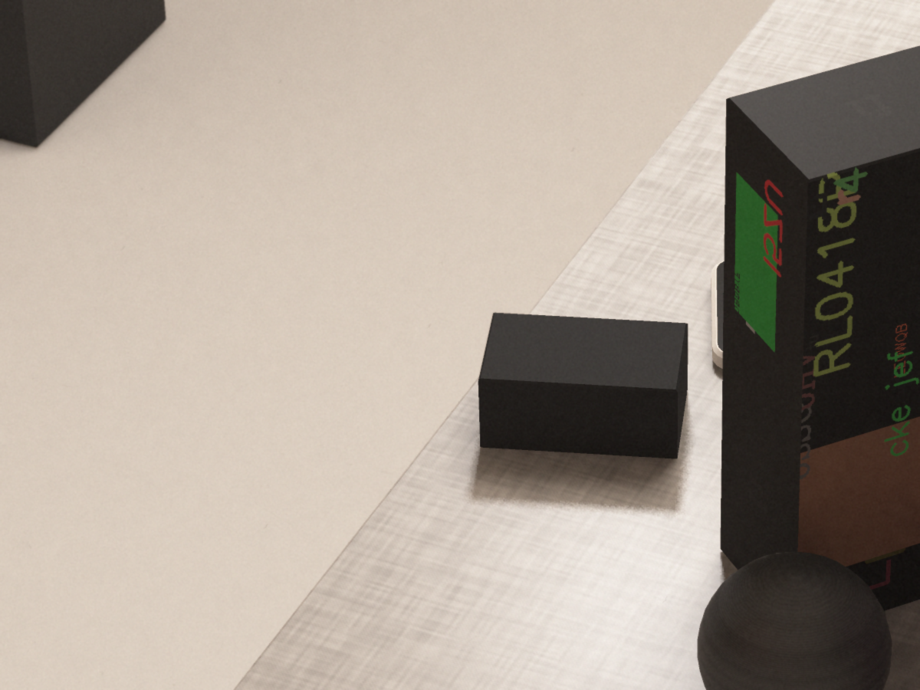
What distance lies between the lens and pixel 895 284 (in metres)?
1.355

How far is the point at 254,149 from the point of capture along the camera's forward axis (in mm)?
3069

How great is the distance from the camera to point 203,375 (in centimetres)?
283.1

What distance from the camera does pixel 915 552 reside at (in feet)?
4.691

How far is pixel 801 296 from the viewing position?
52.86 inches

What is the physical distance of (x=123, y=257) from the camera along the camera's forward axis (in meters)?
2.954

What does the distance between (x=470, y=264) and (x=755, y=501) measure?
4.966 feet

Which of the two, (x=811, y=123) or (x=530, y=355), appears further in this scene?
(x=530, y=355)

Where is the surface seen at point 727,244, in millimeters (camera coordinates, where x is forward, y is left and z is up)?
(1389, -93, 35)

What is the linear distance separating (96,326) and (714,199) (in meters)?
1.278

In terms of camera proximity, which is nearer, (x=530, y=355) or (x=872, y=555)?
(x=872, y=555)

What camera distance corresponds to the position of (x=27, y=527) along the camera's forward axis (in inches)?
106.13

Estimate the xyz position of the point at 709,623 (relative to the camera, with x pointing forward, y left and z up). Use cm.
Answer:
(136.2, -8.5, -9.5)

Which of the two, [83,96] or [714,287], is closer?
[714,287]

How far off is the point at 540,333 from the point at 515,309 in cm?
135.7

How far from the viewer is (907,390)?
54.51 inches

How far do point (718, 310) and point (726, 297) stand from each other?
17.9cm

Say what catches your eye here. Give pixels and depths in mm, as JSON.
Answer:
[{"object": "box", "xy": [583, 385], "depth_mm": 1502}]
